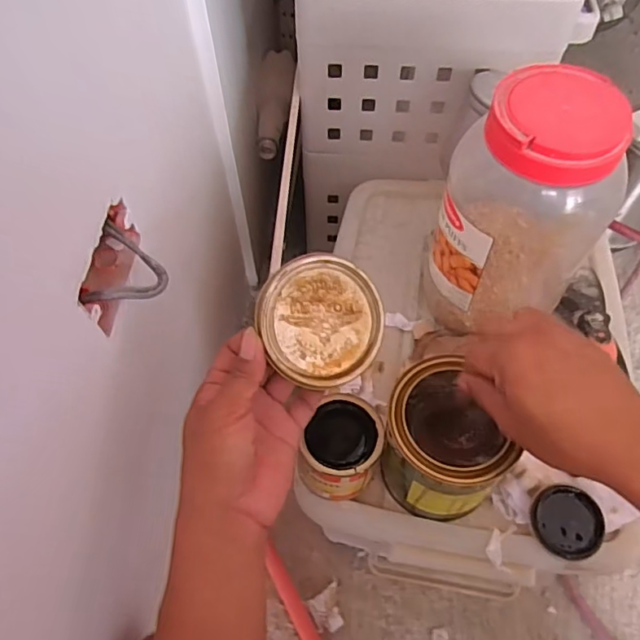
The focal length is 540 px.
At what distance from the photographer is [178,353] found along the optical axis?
557mm

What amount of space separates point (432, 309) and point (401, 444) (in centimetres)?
25.1

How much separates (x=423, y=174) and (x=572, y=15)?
0.241 meters

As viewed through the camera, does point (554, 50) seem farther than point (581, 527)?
Yes

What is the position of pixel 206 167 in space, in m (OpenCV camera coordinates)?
(-0.136, -0.183, 0.647)

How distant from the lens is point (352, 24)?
0.568m

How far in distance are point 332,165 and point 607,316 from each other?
1.283 ft

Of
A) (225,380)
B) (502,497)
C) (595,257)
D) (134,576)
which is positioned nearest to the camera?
(225,380)

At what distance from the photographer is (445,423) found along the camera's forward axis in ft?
1.492

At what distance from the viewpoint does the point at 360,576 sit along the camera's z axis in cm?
71.2

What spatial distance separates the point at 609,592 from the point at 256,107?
33.16 inches

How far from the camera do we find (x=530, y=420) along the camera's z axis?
33.1 centimetres

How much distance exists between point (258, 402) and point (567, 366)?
0.684ft

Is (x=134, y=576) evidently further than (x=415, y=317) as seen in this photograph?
No

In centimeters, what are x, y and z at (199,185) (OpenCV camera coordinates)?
(-14.0, -15.7, 62.9)

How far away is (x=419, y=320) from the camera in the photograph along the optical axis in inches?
24.56

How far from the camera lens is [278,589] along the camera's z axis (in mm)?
689

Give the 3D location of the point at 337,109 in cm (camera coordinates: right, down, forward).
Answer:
(2.2, -25.9, 66.3)

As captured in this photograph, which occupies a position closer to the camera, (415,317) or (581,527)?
(581,527)

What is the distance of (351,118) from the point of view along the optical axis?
2.214 ft

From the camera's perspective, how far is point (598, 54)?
1345mm

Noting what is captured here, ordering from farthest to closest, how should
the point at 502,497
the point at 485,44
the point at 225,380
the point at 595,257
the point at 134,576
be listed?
the point at 595,257 > the point at 485,44 > the point at 502,497 > the point at 134,576 > the point at 225,380

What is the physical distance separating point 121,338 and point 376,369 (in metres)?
0.279
